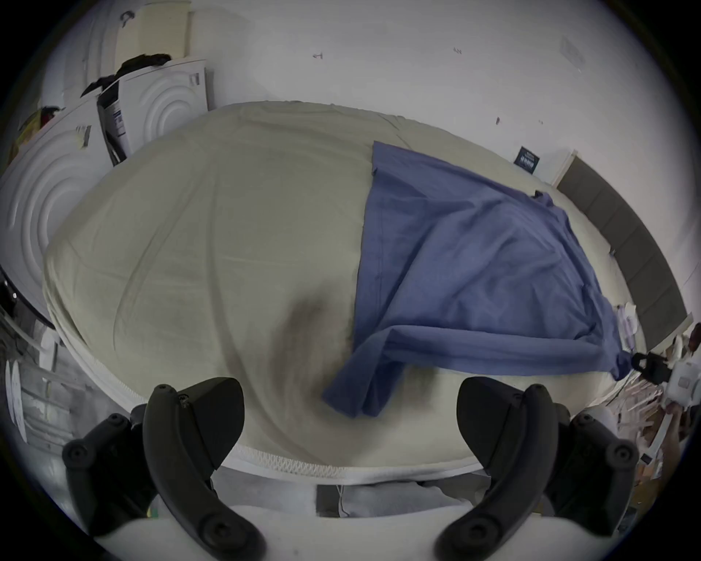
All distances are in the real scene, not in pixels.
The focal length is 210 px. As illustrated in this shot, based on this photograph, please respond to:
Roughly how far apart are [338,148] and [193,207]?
0.272 m

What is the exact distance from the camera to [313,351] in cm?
13.9

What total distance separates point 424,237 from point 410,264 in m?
0.048

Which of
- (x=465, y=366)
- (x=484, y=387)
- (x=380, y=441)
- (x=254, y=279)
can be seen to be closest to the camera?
(x=484, y=387)

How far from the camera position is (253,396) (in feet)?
0.374

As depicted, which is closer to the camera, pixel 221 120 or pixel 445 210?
pixel 445 210

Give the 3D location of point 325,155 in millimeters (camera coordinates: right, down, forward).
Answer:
(-43, -217, 316)

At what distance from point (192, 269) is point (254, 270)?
0.217 ft

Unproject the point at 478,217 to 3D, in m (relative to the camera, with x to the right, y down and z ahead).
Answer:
(0.189, -0.094, 0.260)

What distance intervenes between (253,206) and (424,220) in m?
0.208

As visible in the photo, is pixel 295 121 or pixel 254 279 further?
pixel 295 121

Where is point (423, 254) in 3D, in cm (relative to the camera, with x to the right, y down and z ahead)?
(7.2, -2.7, 19.6)

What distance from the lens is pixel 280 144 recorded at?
0.332 meters

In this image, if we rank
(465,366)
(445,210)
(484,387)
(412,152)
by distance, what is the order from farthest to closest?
1. (412,152)
2. (445,210)
3. (465,366)
4. (484,387)

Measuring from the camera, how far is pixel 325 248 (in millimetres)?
196

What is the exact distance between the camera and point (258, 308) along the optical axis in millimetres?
151

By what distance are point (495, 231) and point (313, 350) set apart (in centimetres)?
28.9

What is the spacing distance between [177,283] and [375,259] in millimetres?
191

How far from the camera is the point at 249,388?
116 millimetres

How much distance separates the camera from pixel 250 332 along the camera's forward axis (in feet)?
0.454

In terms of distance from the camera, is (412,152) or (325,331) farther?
(412,152)

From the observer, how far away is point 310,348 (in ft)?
0.459

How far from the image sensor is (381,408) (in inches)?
4.80
